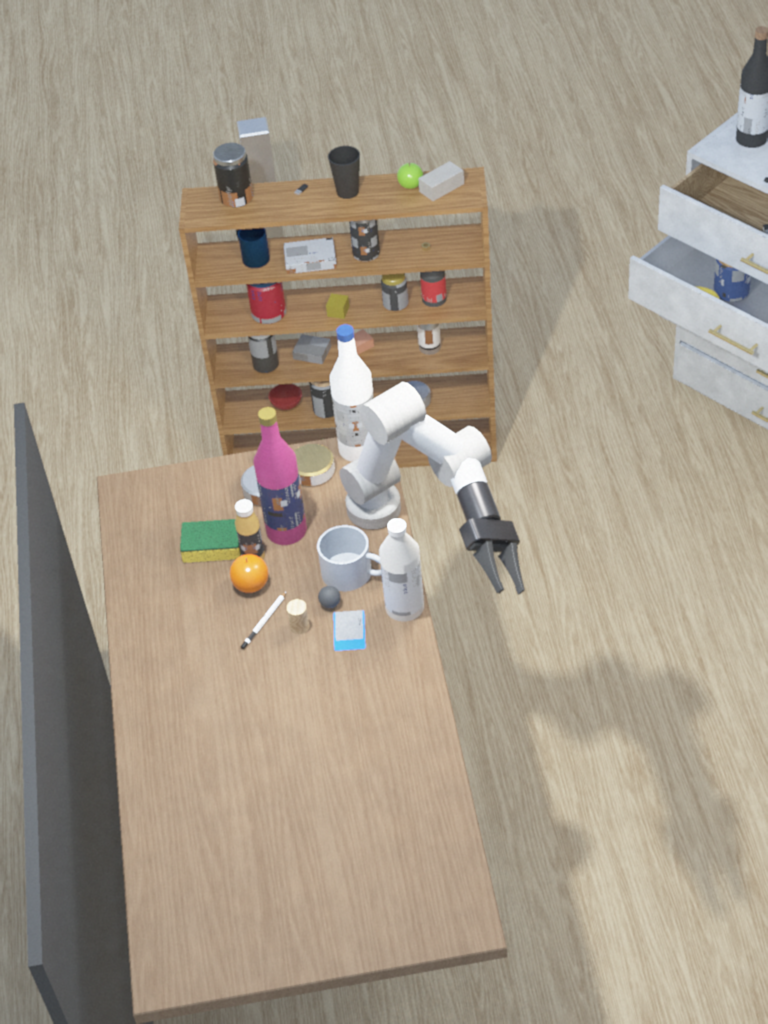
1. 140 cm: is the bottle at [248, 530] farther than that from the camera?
Yep.
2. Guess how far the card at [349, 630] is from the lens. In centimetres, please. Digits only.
315
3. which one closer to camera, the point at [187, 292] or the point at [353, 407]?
point at [353, 407]
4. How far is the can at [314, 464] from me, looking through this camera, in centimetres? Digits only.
338
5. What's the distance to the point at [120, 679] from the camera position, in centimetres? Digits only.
312
